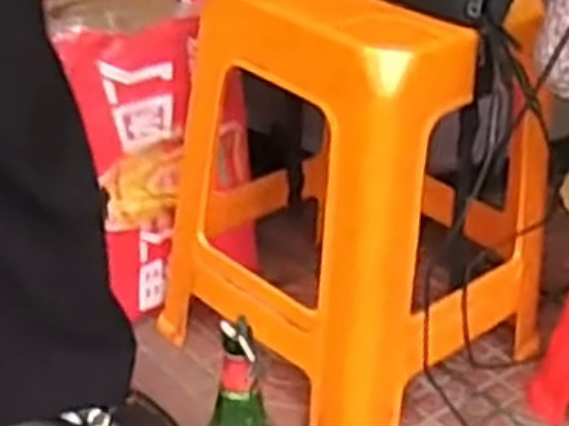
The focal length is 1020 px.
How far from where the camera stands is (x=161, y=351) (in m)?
1.28

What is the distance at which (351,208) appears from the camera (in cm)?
100.2

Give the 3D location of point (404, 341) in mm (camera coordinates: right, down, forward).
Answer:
(128, 137, 1070)

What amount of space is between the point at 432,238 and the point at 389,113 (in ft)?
0.55

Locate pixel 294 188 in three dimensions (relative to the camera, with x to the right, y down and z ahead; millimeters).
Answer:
(14, -29, 1293)

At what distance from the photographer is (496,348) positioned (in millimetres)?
1280

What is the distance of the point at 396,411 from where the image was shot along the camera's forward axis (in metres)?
1.11

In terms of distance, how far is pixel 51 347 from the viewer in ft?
3.47

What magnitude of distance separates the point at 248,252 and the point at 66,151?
45.8cm

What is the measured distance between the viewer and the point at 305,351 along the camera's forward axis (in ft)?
3.64

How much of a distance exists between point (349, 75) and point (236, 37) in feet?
0.54

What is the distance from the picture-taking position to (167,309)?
4.245 ft

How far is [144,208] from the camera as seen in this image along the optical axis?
49.74 inches

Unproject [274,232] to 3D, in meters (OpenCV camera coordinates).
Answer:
(-0.012, 0.028, 1.353)

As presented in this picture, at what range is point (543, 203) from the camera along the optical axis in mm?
1157
